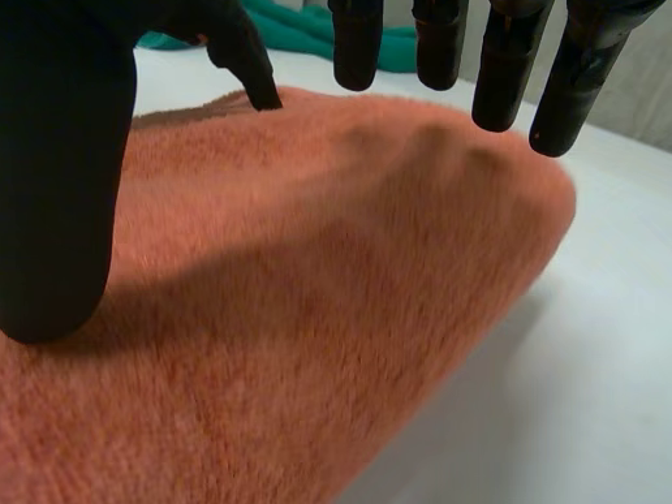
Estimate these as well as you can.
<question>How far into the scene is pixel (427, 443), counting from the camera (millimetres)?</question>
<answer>Estimated at 159 millimetres.</answer>
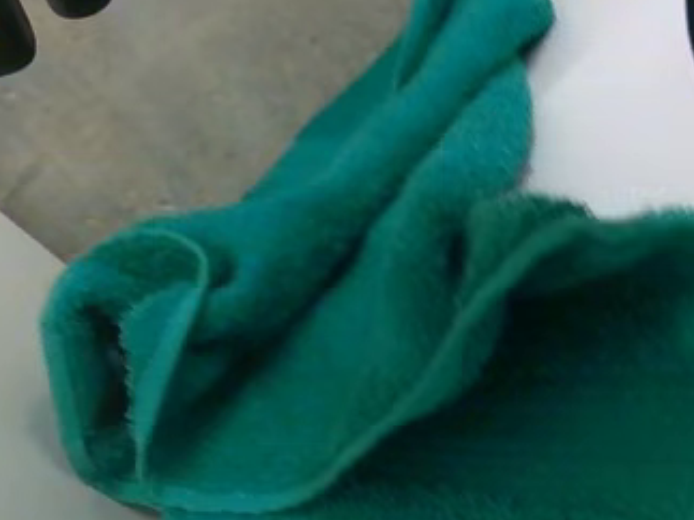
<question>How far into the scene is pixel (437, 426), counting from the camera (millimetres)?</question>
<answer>Estimated at 214 millimetres.</answer>
